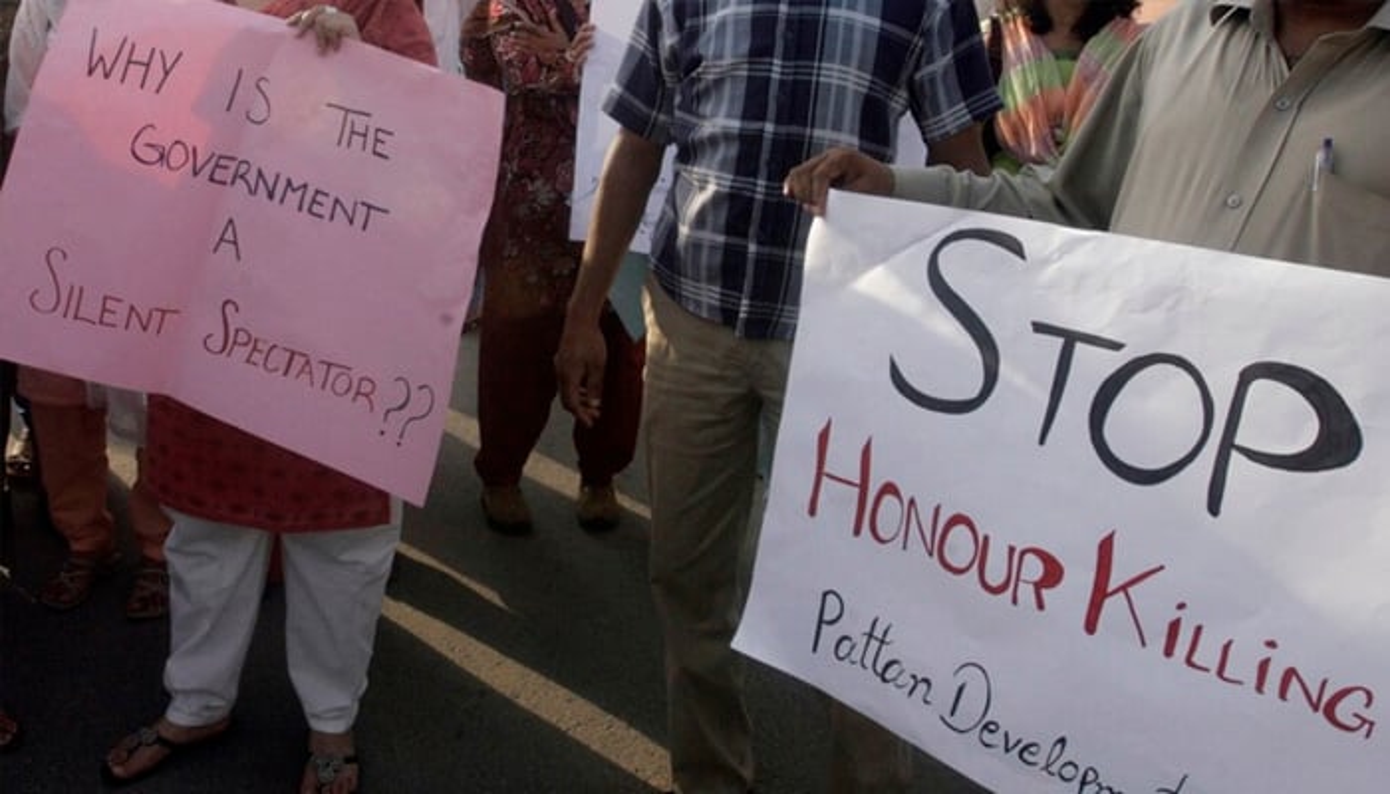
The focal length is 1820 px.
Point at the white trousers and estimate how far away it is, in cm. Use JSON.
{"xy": [308, 624], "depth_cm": 327.3}
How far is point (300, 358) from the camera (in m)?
2.854
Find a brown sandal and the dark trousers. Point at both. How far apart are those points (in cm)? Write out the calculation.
Brown sandal: at (153, 743), depth ~ 336.4 cm
Dark trousers: at (537, 392), depth ~ 441.7 cm
Gap in the image plane ~ 89.8 cm
Depth gap = 441.7 - 336.4 = 105.3 cm
Straight-line distance = sqrt(gap in the image plane**2 + depth gap**2) = sqrt(89.8**2 + 105.3**2) = 138.4 cm
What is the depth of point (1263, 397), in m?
2.285
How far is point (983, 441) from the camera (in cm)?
244.6
